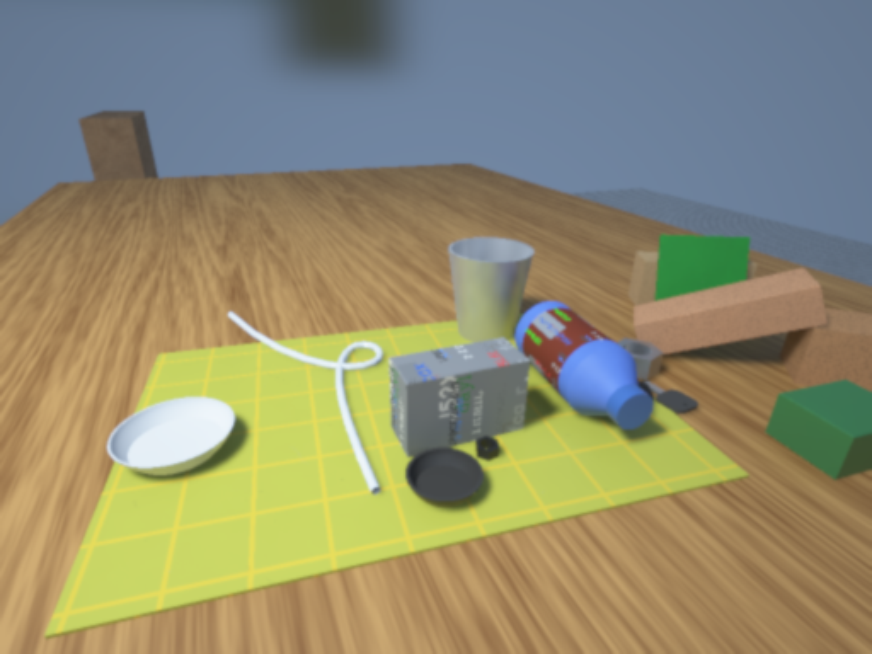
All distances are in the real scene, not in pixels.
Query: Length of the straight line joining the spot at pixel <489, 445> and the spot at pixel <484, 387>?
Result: 4 centimetres
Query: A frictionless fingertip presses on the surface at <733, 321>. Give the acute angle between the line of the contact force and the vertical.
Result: 90°
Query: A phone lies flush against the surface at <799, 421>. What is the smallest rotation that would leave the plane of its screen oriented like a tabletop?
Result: 90°
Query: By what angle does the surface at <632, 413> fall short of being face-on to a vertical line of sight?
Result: 90°
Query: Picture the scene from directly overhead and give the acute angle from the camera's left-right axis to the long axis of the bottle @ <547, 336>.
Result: 73°
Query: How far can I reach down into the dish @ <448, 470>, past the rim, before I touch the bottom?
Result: 1 centimetre
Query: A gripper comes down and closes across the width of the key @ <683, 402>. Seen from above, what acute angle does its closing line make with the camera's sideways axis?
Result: 29°
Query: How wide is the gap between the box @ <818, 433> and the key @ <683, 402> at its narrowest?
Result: 5 centimetres
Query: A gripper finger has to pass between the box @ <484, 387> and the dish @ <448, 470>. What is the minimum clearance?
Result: 1 centimetre
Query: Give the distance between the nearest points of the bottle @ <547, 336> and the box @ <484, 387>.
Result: 3 centimetres
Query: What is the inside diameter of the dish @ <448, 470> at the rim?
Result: 5 centimetres
